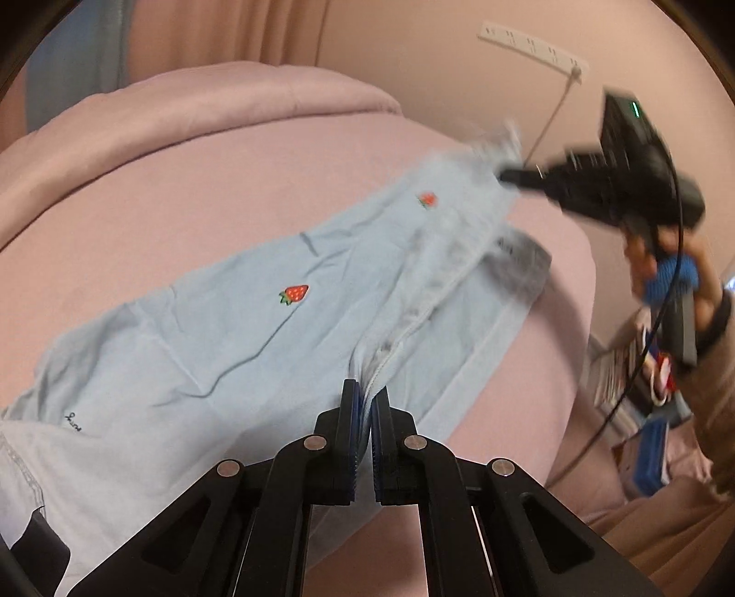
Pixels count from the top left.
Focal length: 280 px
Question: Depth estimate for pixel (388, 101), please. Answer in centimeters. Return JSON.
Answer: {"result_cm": 64.5}

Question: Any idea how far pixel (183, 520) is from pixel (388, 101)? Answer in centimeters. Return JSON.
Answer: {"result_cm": 89.5}

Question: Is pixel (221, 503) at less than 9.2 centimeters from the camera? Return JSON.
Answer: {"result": true}

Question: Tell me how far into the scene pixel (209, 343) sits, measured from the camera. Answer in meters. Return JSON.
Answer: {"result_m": 0.141}

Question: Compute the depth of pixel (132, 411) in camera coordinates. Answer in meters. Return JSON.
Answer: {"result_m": 0.104}

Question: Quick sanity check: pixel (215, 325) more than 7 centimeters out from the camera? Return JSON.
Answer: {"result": true}

